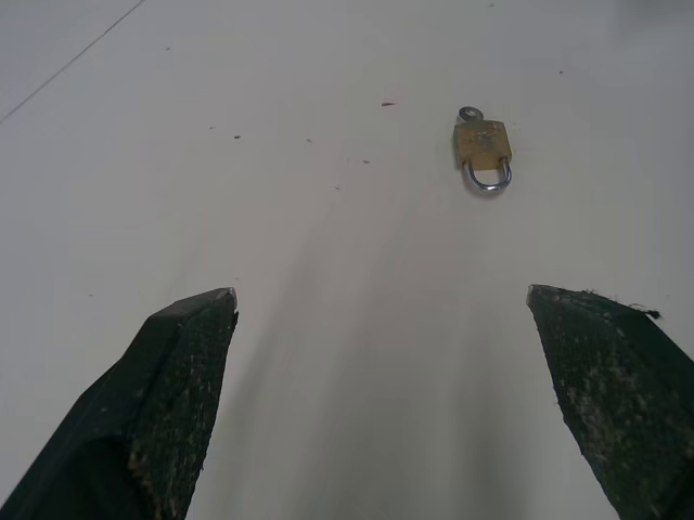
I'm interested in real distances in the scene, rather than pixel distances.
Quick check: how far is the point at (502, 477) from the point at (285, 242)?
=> Approximately 4.8 inches
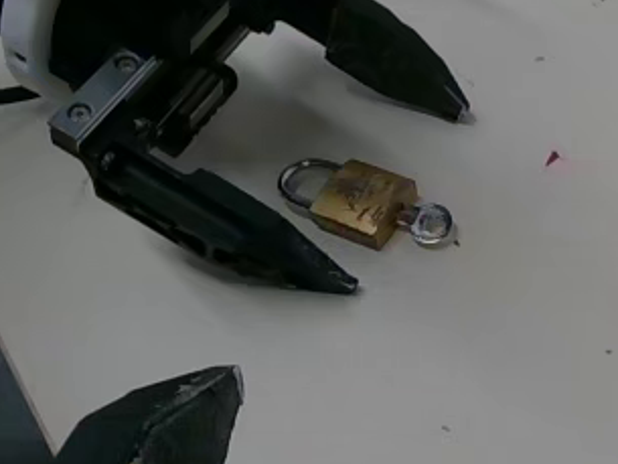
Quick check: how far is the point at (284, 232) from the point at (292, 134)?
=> Approximately 2.3 inches
